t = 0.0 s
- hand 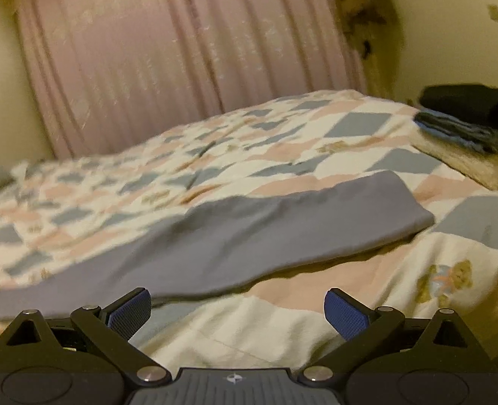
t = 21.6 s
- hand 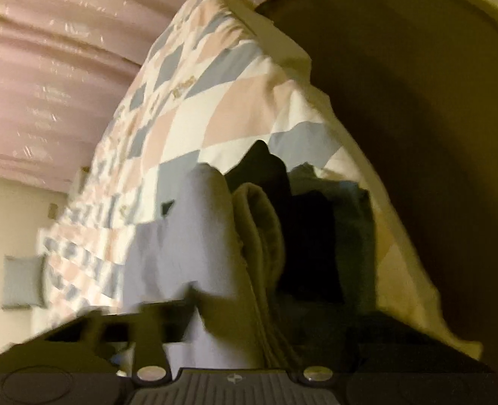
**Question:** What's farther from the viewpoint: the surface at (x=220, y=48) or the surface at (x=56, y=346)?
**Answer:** The surface at (x=220, y=48).

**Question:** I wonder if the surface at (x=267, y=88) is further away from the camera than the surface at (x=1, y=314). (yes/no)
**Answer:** No.

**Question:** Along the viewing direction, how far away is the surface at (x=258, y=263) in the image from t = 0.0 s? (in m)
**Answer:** About 0.34 metres.

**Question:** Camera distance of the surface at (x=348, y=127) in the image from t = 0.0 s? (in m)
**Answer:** About 0.76 metres.

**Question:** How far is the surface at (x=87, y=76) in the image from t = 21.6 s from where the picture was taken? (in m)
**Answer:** About 1.57 metres.

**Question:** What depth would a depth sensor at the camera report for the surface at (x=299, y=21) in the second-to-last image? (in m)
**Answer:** About 1.84 metres.

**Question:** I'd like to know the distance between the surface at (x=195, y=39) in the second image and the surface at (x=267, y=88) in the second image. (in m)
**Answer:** About 0.45 metres.

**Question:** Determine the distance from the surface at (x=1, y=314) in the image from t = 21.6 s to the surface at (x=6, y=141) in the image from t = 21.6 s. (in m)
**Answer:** About 1.39 metres.

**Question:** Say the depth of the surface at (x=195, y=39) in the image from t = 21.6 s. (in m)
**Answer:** About 0.73 metres.

